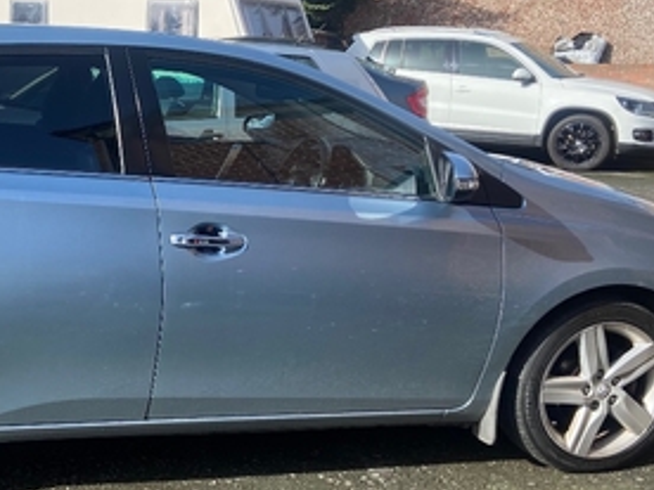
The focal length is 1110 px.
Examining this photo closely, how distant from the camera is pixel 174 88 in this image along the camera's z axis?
12.6 ft

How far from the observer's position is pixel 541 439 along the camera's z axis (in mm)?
4224

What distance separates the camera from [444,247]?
395 centimetres

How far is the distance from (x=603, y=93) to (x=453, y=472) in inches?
459

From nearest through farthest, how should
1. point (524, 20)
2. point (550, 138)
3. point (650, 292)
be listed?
point (650, 292) < point (550, 138) < point (524, 20)

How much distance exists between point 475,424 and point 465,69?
462 inches

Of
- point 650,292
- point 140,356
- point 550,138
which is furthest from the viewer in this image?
point 550,138

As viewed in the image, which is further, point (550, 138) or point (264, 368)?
point (550, 138)

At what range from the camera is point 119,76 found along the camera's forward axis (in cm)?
375

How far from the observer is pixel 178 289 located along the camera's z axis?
3.60 meters

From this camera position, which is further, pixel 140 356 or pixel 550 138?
pixel 550 138

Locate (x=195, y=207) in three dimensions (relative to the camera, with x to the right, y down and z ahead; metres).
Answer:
(-0.44, -0.13, 3.64)

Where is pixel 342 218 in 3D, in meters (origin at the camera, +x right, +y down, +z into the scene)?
(0.05, -0.09, 3.82)

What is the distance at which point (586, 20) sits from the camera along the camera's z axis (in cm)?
2162

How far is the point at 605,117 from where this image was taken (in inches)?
594

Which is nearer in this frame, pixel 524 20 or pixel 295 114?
pixel 295 114

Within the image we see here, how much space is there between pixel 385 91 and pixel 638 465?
6922 millimetres

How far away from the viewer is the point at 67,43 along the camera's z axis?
374 centimetres

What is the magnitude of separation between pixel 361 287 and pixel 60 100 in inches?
47.7

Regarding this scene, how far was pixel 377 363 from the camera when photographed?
3.95 m

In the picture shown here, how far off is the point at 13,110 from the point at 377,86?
7.43 m

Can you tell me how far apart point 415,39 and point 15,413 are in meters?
12.7

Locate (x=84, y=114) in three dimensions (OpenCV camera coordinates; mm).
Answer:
(-820, -442, 3680)
